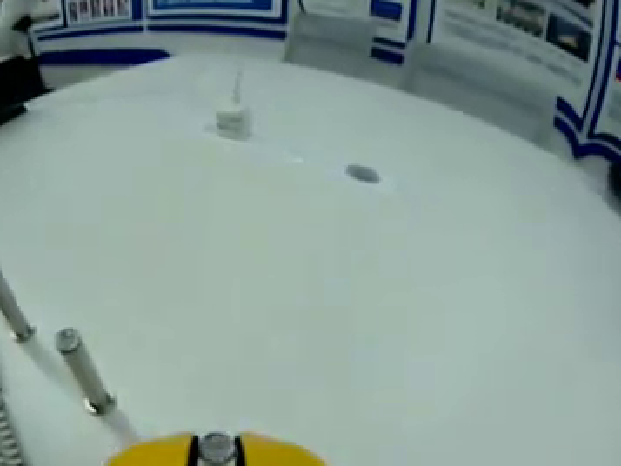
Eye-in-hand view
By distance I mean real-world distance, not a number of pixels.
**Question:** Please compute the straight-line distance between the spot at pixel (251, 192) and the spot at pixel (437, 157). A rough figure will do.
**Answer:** 31 cm

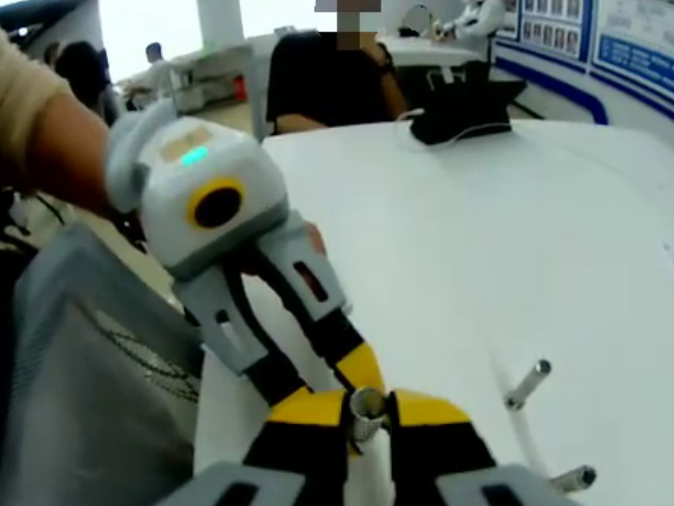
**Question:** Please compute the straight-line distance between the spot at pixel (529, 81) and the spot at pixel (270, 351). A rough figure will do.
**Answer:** 385 cm

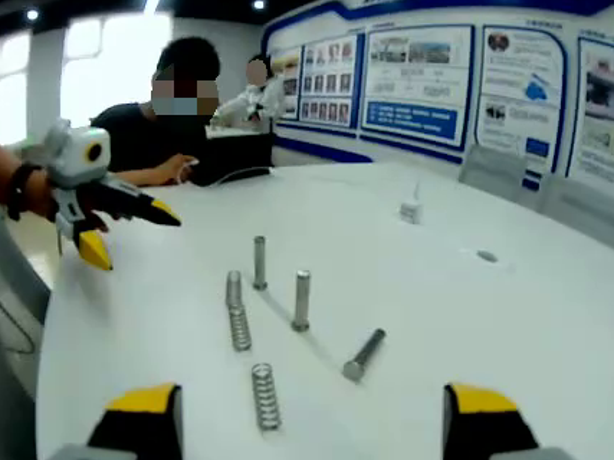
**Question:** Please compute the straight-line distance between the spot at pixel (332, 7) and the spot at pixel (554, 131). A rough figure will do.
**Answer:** 284 cm

